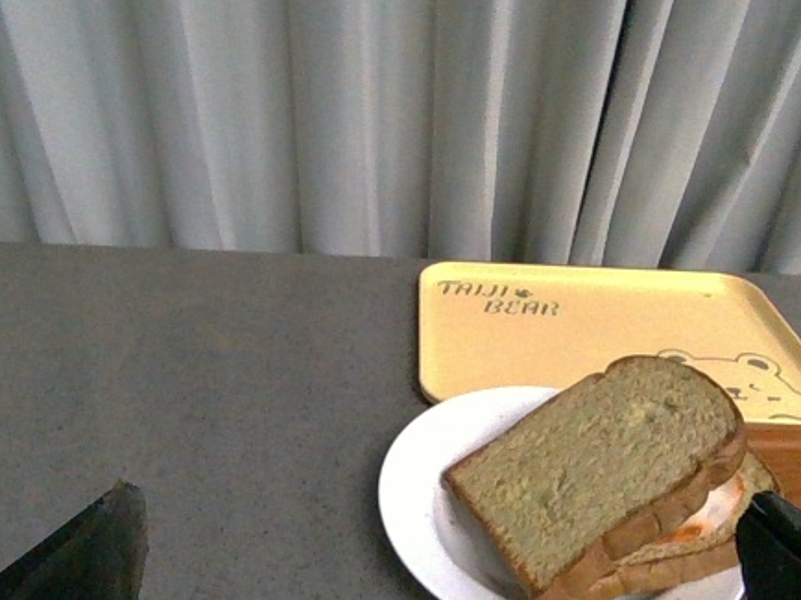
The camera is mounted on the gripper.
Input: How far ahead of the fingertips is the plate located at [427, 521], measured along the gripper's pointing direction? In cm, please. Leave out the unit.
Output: 22.8
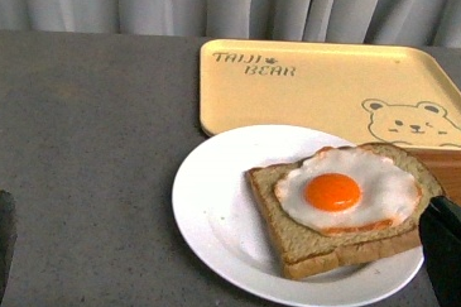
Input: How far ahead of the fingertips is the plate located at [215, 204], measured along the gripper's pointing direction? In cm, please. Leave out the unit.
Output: 24.7
